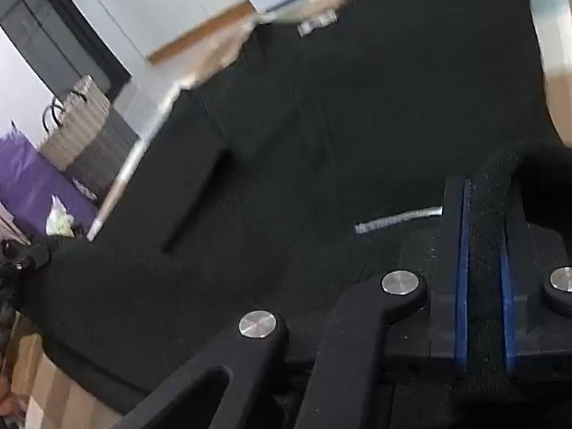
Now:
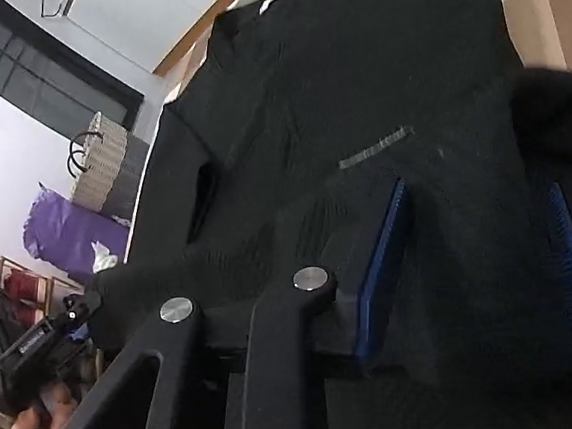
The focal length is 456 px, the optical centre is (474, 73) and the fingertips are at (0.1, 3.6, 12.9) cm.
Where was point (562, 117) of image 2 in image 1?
out of view
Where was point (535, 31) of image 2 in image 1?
[568, 108]
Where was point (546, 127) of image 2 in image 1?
[570, 193]
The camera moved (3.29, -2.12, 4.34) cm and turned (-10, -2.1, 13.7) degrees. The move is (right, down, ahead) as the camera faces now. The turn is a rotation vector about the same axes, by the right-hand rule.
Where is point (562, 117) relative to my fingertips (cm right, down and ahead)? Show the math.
In image 1: out of view, so can't triangulate
Depth ~ 15.0 cm
Right of the camera = (x - centre x) * depth / focal length = (562 - 474) * 15.0 / 456 = 2.9 cm
Down from the camera = (y - centre y) * depth / focal length = (117 - 73) * 15.0 / 456 = 1.4 cm
From the fingertips = (right, down, depth) - fingertips = (2.9, 1.4, 15.0) - (0.1, 3.6, 12.9) = (2.8, -2.2, 2.1) cm
Between the fingers? no
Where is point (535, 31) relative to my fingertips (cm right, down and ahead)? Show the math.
In image 1: (568, 108)
Lens distortion: small
Without the rotation = (568, 108) rotated by (10, 2.1, -13.7) degrees = (582, 3)
Disparity in x = 582 - 535 = 47 px
Pixels from centre = 582 - 474 = 108 px
Depth = (focal length * move right - pixels from centre * move ahead) / disparity = (456 * 3.29 - 108 * 4.34) / 47 = (1500.24 - 468.72) / 47 = 1031.52 / 47 = 21.9 cm
Right of the camera = (x - centre x) * depth / focal length = (535 - 474) * 21.9 / 456 = 2.9 cm
Down from the camera = (y - centre y) * depth / focal length = (31 - 73) * 21.9 / 456 = -2.0 cm
From the fingertips = (right, down, depth) - fingertips = (2.9, -2.0, 21.9) - (0.1, 3.6, 12.9) = (2.8, -5.6, 9.0) cm
Between the fingers? no
